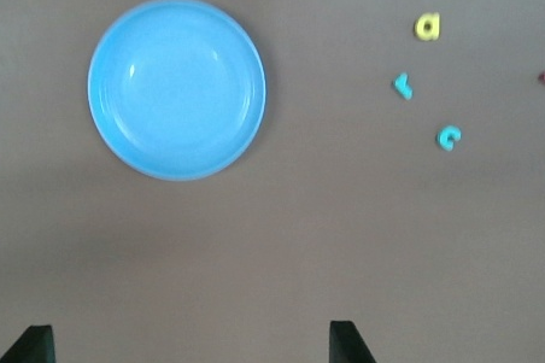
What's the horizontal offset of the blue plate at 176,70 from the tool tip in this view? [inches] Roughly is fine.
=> Roughly 2 in to the left for the blue plate at 176,70.
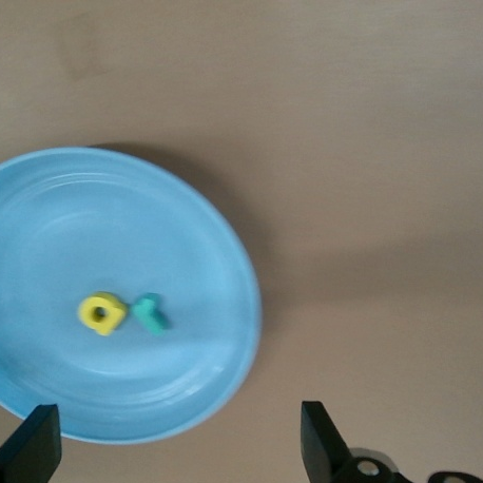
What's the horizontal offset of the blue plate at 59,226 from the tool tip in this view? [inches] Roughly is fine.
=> Roughly 3 in to the left for the blue plate at 59,226.
